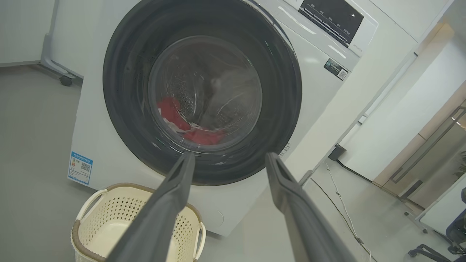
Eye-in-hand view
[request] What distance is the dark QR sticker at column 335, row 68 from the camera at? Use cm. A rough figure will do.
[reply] Approximately 41 centimeters.
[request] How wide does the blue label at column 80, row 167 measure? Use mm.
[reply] Close to 64 millimeters.
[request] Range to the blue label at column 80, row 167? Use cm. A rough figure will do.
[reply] It's about 50 centimeters away.
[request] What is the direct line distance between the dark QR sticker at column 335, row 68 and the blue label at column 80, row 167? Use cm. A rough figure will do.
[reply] The distance is about 72 centimeters.
